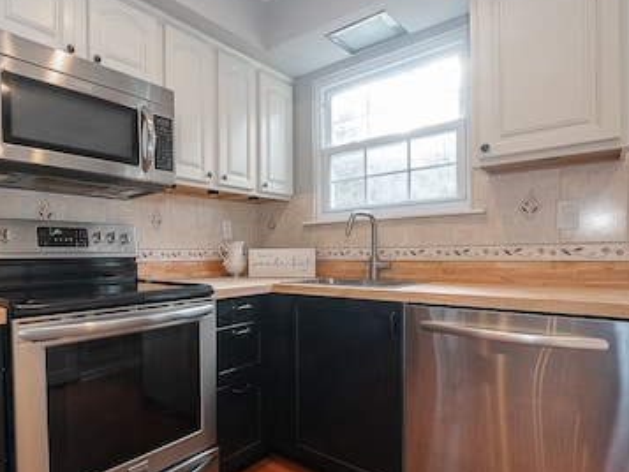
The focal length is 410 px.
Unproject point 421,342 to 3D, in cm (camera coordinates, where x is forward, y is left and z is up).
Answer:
(161, -36, -40)

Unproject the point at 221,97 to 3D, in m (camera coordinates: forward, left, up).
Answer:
(2.27, 0.54, 0.76)

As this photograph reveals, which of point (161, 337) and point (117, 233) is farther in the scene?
point (117, 233)

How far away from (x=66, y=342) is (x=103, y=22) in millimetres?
1384

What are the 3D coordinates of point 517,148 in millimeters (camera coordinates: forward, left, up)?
(1892, -750, 330)

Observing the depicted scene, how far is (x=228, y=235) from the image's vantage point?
2676mm

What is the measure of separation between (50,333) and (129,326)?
0.86 feet

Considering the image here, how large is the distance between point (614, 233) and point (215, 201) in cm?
192

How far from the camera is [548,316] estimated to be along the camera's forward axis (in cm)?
144

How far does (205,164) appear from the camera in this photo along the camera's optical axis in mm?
2146

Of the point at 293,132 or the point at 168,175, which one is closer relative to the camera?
the point at 168,175

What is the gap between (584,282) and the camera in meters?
2.02

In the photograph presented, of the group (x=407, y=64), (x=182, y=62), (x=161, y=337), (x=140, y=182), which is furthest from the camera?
(x=407, y=64)

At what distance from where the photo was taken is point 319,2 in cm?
229

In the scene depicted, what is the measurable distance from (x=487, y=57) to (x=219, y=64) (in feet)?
4.17

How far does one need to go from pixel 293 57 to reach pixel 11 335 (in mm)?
2232

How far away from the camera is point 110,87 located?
60.9 inches

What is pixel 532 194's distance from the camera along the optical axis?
7.08ft

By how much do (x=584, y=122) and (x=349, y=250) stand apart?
122 cm

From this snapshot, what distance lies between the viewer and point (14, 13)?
1.35m

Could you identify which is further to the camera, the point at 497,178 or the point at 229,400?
the point at 497,178

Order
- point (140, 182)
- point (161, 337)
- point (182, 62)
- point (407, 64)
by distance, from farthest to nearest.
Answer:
point (407, 64) > point (182, 62) > point (140, 182) > point (161, 337)

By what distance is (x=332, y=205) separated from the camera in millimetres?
2791
